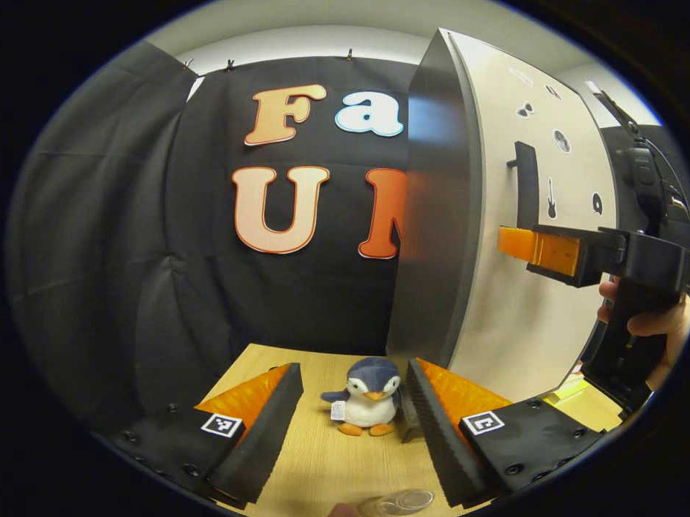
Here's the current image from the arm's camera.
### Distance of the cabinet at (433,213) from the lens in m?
From where the picture was taken, the cabinet at (433,213) is about 0.36 m away.

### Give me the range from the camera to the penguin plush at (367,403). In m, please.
In camera coordinates, the penguin plush at (367,403) has a depth of 0.38 m.

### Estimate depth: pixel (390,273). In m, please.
From the look of it, pixel (390,273) is 0.72 m from the camera.

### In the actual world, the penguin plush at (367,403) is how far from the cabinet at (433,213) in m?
A string stretched from the penguin plush at (367,403) to the cabinet at (433,213) would measure 0.42 m.

